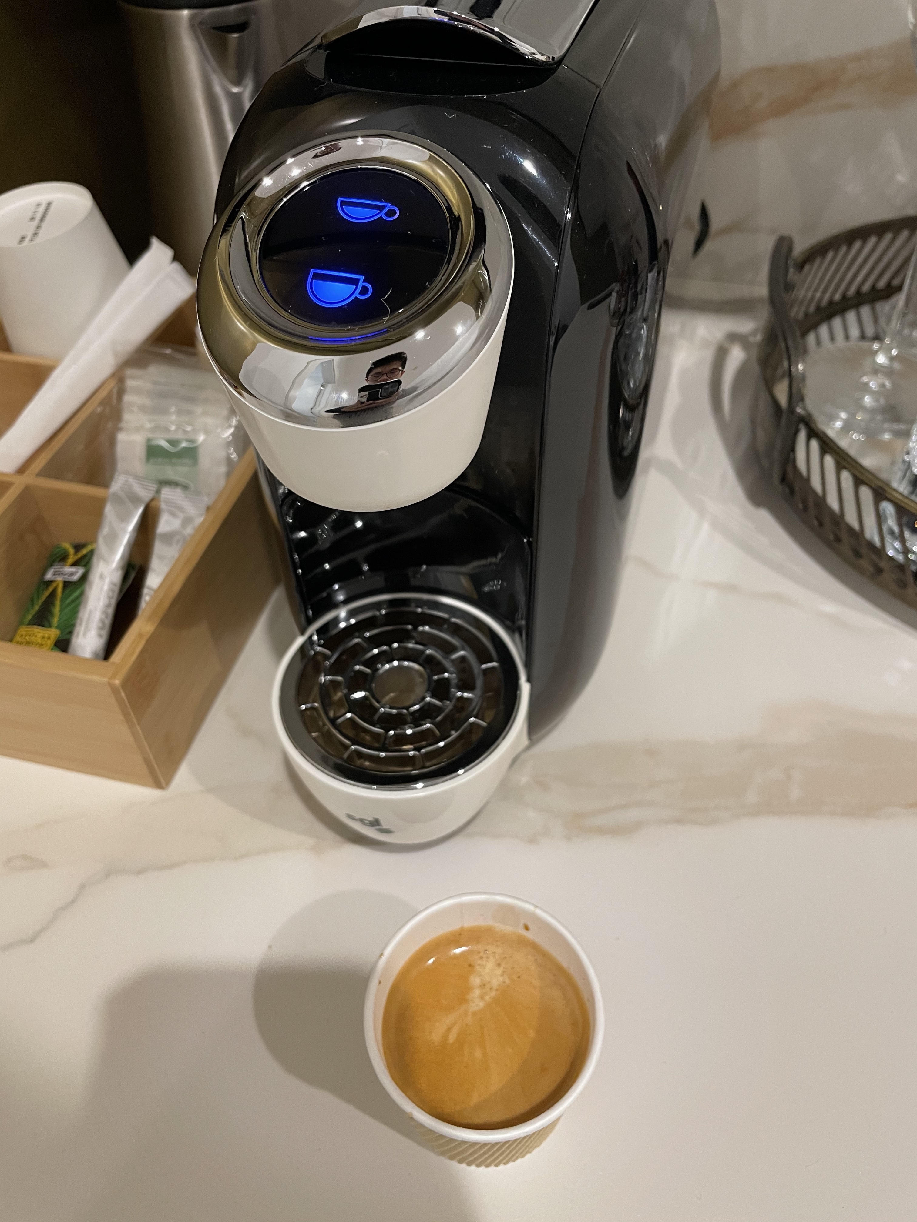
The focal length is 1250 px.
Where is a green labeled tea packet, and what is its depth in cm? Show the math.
Position in the image: (60, 598)
Opposite edges: (29, 645), (93, 543)
Size in the image = √((93 - 29)² + (645 - 543)²) = 120 px
Actual size ≈ 5.6 cm
Distance = focal length × actual size / size in the image = 1250 × 5.6 / 120 = 58.3 cm
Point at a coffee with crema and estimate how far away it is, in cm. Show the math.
Position in the image: (484, 1028)
Opposite edges: (387, 1001), (585, 1055)
Size in the image = √((585 - 387)² + (1055 - 1001)²) = 205 px
Actual size ≈ 7.1 cm
Distance = focal length × actual size / size in the image = 1250 × 7.1 / 205 = 43.3 cm
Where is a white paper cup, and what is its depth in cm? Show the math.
Position in the image: (441, 924)
Opposite edges: (481, 895), (483, 1166)
Size in the image = √((483 - 481)² + (1166 - 895)²) = 271 px
Actual size ≈ 9.3 cm
Distance = focal length × actual size / size in the image = 1250 × 9.3 / 271 = 42.9 cm
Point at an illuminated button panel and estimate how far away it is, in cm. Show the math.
Position in the image: (354, 247)
Opposite edges: (260, 276), (446, 215)
Size in the image = √((446 - 260)² + (276 - 215)²) = 196 px
Actual size ≈ 5.8 cm
Distance = focal length × actual size / size in the image = 1250 × 5.8 / 196 = 37.0 cm
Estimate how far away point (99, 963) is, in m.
0.50
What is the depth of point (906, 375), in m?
0.65
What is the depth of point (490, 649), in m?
0.51
